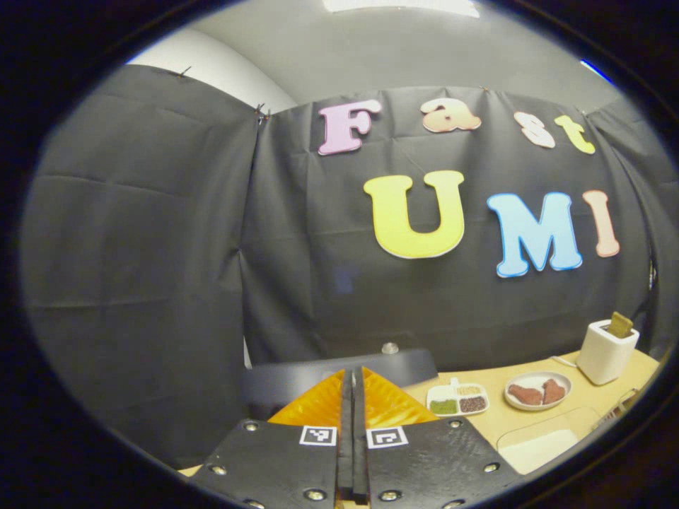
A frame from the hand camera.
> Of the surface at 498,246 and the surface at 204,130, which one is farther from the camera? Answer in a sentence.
I think the surface at 204,130.
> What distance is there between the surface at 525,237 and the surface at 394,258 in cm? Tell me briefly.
About 47.6 centimetres, straight-line.
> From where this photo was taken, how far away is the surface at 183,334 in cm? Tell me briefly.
Somewhere near 58.9 centimetres.
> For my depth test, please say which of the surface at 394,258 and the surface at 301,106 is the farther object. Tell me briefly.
Looks like the surface at 301,106.
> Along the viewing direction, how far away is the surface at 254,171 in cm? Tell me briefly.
96.0 centimetres or so.
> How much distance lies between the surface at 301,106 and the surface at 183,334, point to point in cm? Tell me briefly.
Best guess: 133.5 centimetres.
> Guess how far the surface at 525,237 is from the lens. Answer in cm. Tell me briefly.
Looks like 56.5 centimetres.
